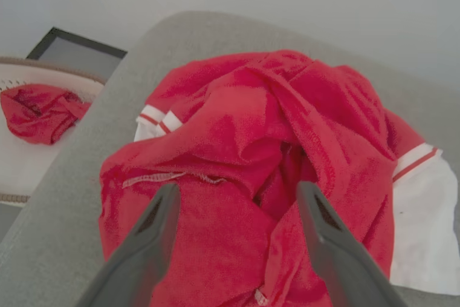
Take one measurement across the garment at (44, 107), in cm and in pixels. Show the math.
Physical size ≈ 10.4 cm
Endpoints: (41, 143), (46, 84)
Size in pixels = √((46 − 41)² + (143 − 84)²) = 59 px
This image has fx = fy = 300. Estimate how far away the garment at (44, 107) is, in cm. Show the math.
Distance from the camera = focal length × physical size / size in pixels = 300 × 10.4 / 59 = 52.9 cm
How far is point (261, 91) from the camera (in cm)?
20.9
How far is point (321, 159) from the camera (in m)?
0.171
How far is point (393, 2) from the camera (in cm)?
41.6
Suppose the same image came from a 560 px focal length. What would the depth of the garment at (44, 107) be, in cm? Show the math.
Distance from the camera = focal length × physical size / size in pixels = 560 × 10.4 / 59 = 98.7 cm
